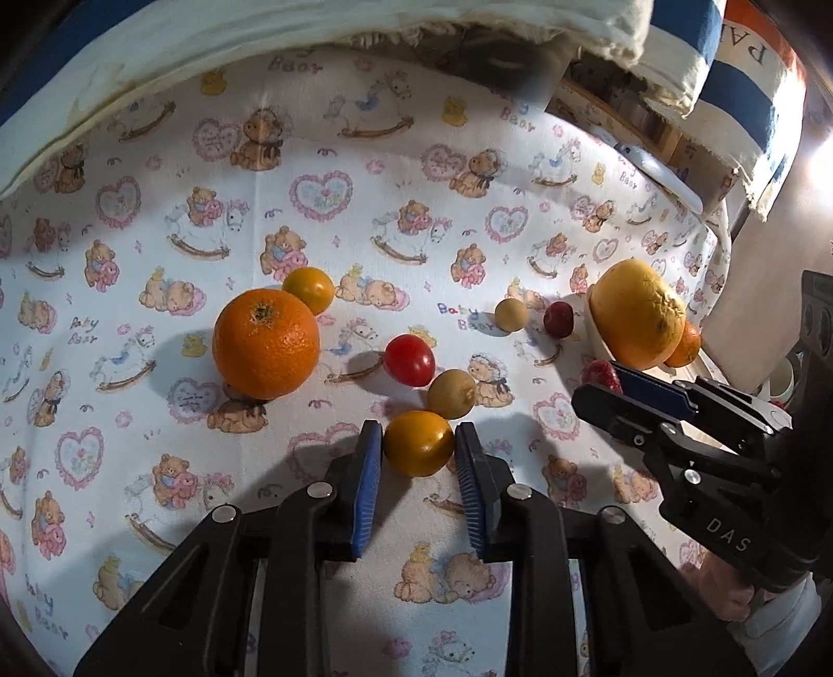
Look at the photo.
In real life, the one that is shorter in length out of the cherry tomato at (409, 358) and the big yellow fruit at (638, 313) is the cherry tomato.
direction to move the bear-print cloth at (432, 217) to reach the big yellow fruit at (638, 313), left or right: right
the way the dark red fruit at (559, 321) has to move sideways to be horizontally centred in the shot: left.
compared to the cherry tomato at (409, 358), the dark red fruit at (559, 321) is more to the right in this shot.
